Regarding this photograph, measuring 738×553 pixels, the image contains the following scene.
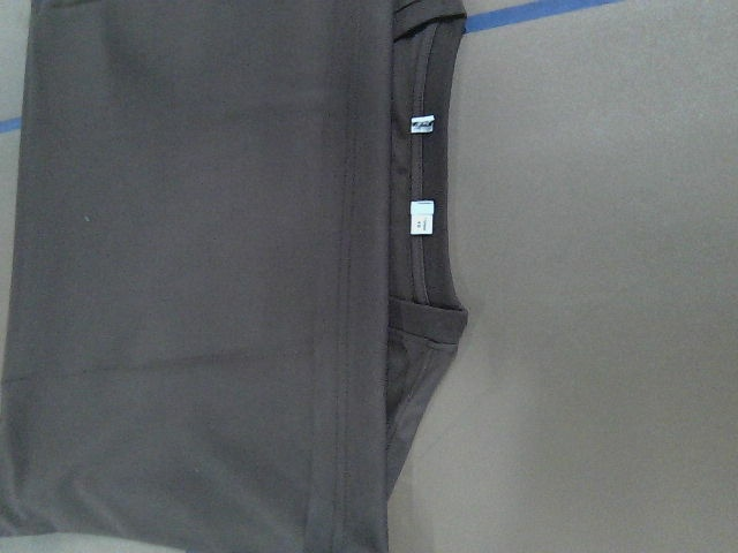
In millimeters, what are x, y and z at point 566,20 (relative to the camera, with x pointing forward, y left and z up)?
(285, -105, 136)

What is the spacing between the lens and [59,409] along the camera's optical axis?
1.224 ft

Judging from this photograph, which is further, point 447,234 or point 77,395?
point 77,395

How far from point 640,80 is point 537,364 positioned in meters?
0.154

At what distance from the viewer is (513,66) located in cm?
29.2

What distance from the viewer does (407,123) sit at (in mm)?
308

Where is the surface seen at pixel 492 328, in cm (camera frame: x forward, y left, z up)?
(28.2, -6.5, -2.9)

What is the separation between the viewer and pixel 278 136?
1.104 feet

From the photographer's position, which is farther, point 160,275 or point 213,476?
point 160,275

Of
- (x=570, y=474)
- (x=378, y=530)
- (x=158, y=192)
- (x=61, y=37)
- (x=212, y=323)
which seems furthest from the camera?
(x=61, y=37)

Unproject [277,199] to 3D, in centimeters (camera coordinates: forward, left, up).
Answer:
(33.3, 5.8, 4.7)

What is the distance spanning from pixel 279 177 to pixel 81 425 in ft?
0.717

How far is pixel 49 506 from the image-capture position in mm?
368

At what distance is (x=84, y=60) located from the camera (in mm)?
399

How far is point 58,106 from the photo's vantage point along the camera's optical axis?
404 millimetres

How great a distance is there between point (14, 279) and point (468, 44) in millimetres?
366

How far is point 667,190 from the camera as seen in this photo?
262 millimetres

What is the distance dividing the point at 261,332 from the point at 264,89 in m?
0.156

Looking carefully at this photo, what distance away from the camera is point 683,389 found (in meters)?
0.251

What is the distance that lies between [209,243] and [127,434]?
0.137m

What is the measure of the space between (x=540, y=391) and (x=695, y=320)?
80 millimetres

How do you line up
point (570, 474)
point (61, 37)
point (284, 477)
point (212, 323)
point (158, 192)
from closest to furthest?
point (570, 474), point (284, 477), point (212, 323), point (158, 192), point (61, 37)
